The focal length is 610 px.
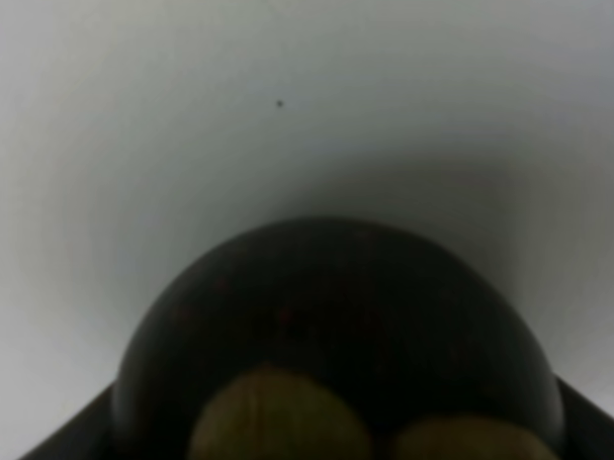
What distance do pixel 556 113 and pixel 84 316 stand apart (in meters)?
0.102

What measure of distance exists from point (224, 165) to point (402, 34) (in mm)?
39

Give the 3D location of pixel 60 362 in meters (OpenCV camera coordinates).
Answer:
(-0.056, 0.030, 0.140)

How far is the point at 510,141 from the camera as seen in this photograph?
108 mm

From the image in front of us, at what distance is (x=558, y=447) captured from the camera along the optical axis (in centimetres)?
8.0

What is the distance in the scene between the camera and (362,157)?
11.0cm

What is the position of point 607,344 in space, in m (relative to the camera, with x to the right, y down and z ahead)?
(0.064, 0.024, 0.132)

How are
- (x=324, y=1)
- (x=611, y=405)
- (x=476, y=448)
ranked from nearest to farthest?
(x=476, y=448), (x=324, y=1), (x=611, y=405)

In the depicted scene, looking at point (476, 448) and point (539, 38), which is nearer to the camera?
point (476, 448)

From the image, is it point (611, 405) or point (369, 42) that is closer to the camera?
point (369, 42)

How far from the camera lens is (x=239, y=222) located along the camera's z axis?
0.119 meters

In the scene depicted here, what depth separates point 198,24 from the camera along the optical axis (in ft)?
0.324

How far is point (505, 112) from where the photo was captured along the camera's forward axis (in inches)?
4.13

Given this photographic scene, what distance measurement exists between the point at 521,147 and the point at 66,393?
115mm

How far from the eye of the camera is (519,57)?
0.100m

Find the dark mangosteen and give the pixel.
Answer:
[332, 317]

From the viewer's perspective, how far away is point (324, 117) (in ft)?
0.350

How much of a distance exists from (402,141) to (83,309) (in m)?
0.076
